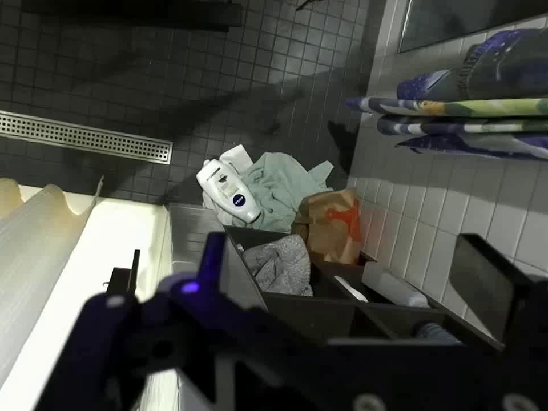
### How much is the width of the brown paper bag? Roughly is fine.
0.2 metres wide.

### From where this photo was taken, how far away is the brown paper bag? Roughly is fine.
Roughly 1.2 metres from the viewpoint.

